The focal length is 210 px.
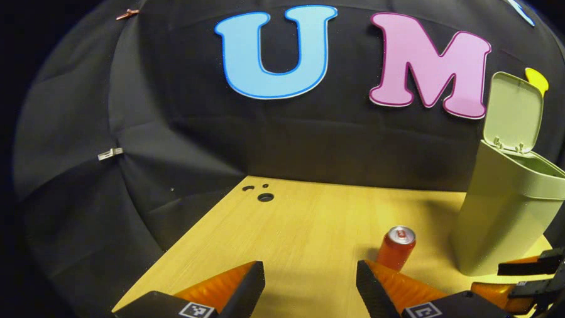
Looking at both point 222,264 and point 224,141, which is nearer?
point 222,264

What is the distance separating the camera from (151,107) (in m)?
0.619

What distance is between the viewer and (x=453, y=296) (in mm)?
48

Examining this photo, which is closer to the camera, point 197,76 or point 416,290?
point 416,290

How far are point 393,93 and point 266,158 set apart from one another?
44.9 centimetres

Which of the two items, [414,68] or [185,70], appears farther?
[185,70]

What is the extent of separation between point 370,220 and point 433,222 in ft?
0.635

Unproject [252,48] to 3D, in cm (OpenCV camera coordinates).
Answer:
(-9.1, -34.7, 47.8)

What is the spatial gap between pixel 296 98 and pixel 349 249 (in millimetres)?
452

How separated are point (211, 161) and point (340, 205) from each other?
498 millimetres

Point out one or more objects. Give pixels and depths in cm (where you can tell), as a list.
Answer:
- pop can [396,247]: 26.6 cm
- garbage bin [510,213]

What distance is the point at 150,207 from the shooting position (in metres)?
0.651

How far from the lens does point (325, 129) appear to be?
21.73 inches

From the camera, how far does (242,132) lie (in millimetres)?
636

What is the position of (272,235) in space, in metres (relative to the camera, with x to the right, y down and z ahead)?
(-0.028, 0.210, 0.453)

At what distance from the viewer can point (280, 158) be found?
65.4 centimetres

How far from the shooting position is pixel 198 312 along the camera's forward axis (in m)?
0.062

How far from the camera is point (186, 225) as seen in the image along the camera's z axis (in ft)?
2.485
